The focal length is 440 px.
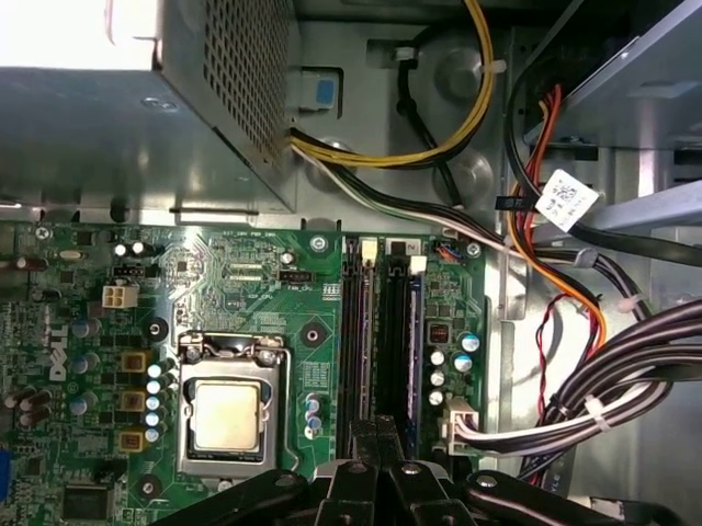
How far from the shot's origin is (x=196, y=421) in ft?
0.65

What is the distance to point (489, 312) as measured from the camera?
0.21 meters

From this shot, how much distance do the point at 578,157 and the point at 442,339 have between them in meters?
0.11

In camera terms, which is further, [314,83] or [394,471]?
[314,83]

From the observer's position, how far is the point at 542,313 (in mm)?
218

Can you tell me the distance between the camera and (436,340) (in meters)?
0.20

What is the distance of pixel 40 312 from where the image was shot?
0.20 metres

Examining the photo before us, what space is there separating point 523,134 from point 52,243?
233 mm

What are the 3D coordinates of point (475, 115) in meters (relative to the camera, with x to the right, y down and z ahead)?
(0.050, -0.060, 0.172)

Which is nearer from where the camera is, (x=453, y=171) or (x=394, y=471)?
(x=394, y=471)

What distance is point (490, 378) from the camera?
0.707ft

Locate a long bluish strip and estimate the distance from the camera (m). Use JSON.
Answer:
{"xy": [415, 329], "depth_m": 0.189}

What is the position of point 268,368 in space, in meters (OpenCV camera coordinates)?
(-0.037, 0.046, 0.199)

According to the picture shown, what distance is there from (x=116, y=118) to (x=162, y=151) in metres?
0.02

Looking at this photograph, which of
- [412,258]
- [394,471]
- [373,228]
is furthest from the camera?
[373,228]

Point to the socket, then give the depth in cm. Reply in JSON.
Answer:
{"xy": [233, 411], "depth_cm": 19.8}

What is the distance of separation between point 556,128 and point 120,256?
208 mm

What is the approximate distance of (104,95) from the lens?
0.07 meters

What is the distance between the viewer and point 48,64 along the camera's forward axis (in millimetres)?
66
